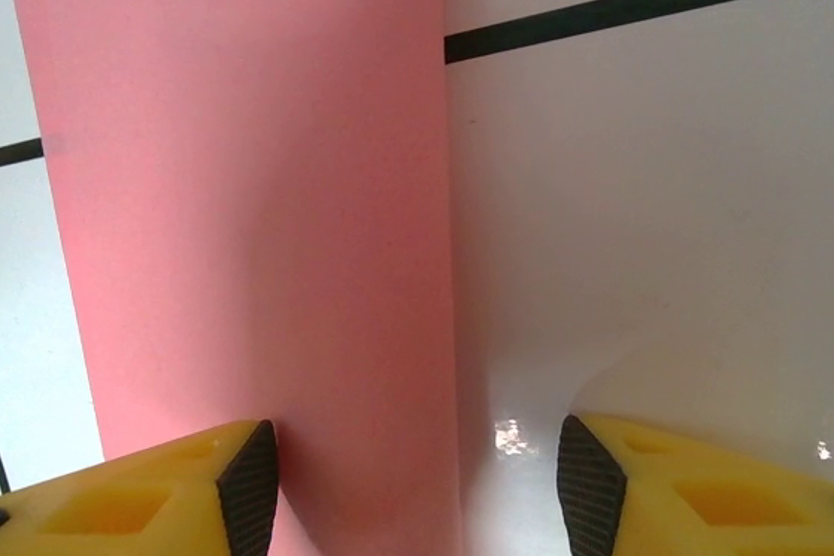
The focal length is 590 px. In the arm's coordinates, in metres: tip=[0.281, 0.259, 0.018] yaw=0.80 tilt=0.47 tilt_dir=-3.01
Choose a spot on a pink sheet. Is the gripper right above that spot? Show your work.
Pink sheet: pixel (231, 23)
Where the gripper would land: (434, 425)
Error right in the image ≈ -0.032 m
Error up in the image ≈ 0.068 m
Image right, in the arm's axes = (cos(yaw), sin(yaw)) = (cos(0.80), sin(0.80)) = (0.697, 0.717)
Image up, in the arm's axes = (-sin(yaw), cos(yaw)) = (-0.717, 0.697)
Move = error right * image right + error up * image up = -0.032 * (0.697, 0.717) + 0.068 * (-0.717, 0.697) = (-0.071, 0.024) m
Goal = tip + move = (0.281, 0.259) + (-0.071, 0.024) = (0.210, 0.283) m
Distance to move = sqrt((-0.071)^2 + 0.024^2) = 0.075 m
Lined up (within 0.02 m)? 0.075 >= 0.02, so no
